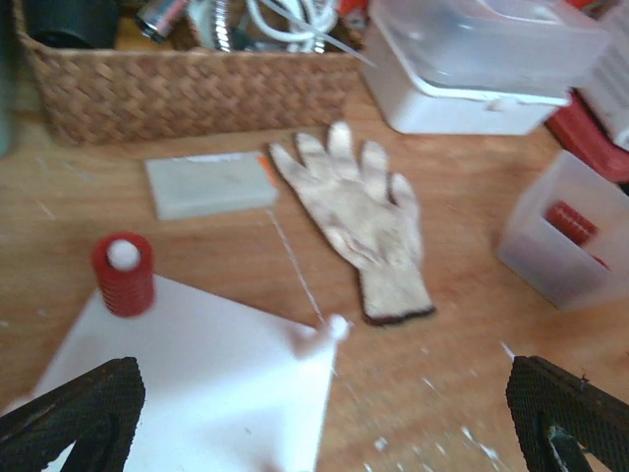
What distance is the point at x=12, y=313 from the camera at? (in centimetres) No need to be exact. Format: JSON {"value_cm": 23}
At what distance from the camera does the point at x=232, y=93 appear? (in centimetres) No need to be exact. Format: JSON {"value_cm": 31}
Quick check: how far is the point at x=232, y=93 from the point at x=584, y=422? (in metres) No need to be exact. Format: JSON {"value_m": 0.31}
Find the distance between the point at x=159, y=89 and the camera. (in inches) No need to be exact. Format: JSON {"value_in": 11}
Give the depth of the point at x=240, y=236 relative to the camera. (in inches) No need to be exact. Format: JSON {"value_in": 12}
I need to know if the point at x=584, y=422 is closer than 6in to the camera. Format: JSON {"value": true}
